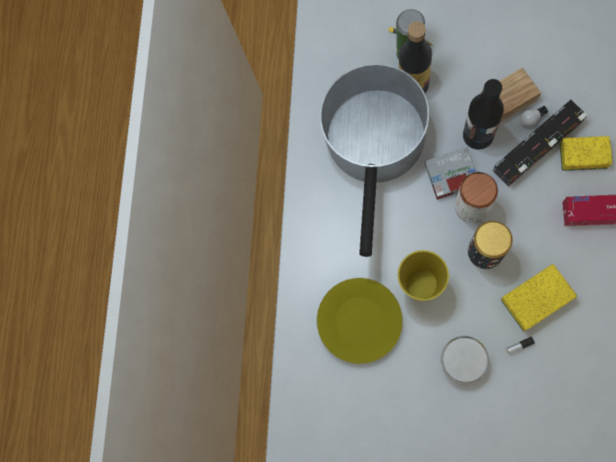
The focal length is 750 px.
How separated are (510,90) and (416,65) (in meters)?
0.209

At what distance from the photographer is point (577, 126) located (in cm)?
142.5

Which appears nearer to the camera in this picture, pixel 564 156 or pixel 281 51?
pixel 564 156

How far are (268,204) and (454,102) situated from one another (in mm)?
899

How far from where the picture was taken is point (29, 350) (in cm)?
224.0

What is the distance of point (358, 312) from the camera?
55.09 inches

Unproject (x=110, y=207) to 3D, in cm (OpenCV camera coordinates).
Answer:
(-61.2, -7.2, 230.8)

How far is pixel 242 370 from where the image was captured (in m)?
2.152

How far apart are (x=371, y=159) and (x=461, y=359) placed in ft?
1.375

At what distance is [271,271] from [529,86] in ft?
3.371

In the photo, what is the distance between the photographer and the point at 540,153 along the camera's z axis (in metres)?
1.389

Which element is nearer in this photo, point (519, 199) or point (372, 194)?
point (372, 194)

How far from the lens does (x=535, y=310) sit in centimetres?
133.3

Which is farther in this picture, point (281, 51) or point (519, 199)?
point (281, 51)

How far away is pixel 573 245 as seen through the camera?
4.539 feet

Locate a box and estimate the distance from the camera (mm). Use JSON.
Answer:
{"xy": [449, 171], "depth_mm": 1413}

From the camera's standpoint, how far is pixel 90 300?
7.388 ft

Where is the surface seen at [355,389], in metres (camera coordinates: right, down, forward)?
(0.087, 0.292, 1.374)

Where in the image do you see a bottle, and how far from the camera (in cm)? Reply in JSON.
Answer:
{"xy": [484, 116], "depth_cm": 129.4}
